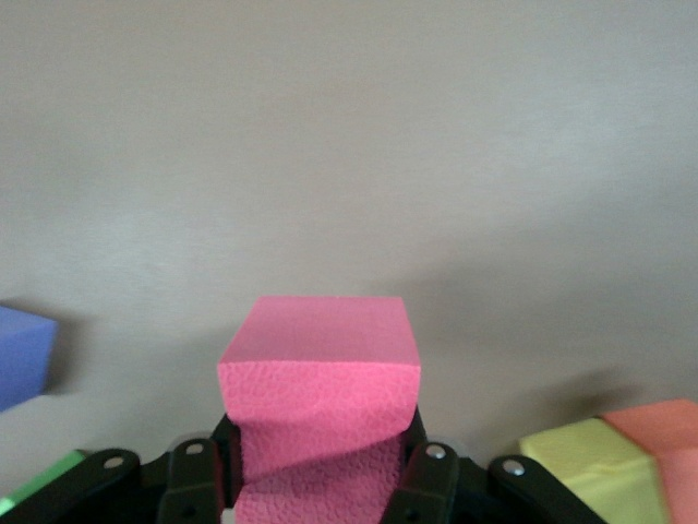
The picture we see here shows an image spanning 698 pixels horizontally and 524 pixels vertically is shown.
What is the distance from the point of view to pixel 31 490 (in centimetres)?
26.9

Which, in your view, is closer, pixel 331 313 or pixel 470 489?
pixel 470 489

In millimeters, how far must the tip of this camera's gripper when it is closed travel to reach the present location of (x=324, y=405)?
47

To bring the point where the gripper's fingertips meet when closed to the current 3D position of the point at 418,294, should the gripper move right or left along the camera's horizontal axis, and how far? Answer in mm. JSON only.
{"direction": "right", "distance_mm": 57}

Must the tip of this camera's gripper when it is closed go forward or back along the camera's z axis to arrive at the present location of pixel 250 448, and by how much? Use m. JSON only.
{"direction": "back", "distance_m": 0.036}

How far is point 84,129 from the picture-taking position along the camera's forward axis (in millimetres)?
301

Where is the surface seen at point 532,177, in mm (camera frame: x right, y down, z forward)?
(127, -63, 296)

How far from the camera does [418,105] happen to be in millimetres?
294

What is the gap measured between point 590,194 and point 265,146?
23.2cm

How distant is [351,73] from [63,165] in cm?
21.8

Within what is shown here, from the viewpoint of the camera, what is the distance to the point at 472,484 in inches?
4.27

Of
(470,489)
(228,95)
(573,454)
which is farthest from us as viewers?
(228,95)

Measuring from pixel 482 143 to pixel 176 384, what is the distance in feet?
0.926

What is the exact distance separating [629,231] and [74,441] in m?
0.436

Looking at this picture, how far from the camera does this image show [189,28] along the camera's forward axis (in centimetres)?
29.5

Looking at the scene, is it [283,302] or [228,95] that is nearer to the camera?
[283,302]

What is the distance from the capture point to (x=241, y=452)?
0.439 feet

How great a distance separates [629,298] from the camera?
0.300 meters

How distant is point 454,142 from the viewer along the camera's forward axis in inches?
11.63

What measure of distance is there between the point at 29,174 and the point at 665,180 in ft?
1.491

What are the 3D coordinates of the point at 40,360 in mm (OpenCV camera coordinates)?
(-225, 68, 303)

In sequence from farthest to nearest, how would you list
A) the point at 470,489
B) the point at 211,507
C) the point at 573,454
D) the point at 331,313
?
the point at 573,454 → the point at 331,313 → the point at 470,489 → the point at 211,507

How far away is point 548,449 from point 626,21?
297 millimetres

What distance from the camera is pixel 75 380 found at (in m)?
0.314

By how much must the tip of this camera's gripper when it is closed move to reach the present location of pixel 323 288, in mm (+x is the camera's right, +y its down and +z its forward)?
(-11, -46, 140)

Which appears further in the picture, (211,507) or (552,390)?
(552,390)

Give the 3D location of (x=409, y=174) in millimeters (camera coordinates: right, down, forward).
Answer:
(40, -65, 298)
